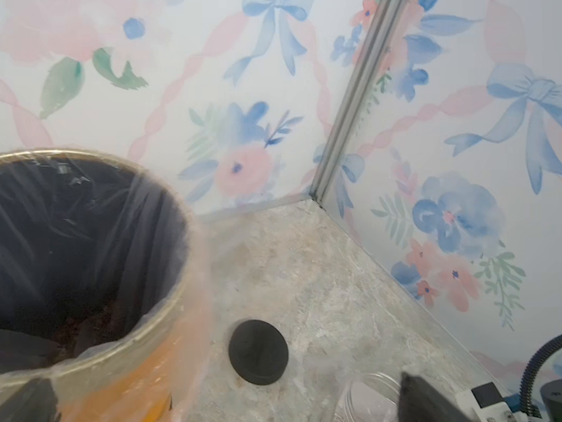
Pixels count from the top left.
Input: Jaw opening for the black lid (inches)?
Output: around 3.3 inches
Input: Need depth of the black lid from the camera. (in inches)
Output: around 20.2 inches
